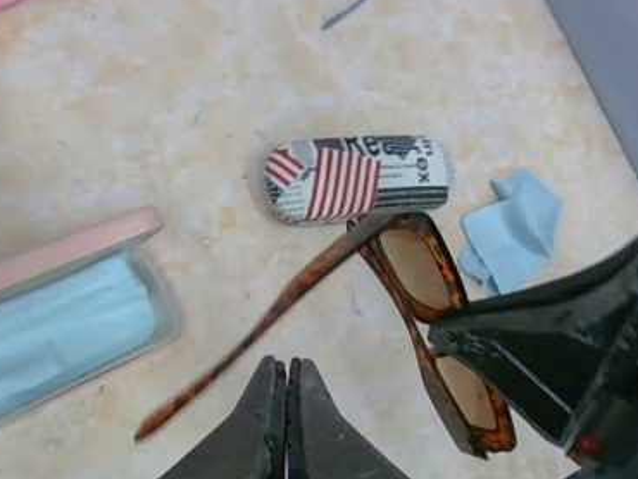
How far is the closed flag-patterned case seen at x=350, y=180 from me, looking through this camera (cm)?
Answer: 50.6 cm
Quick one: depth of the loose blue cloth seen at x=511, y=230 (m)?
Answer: 0.590 m
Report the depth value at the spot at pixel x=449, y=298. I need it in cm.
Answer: 32.2 cm
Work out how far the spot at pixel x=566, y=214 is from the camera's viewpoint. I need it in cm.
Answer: 63.1 cm
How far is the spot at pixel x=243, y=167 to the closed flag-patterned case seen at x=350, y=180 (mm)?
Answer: 82 mm
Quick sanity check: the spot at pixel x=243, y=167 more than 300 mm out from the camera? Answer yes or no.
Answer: Yes
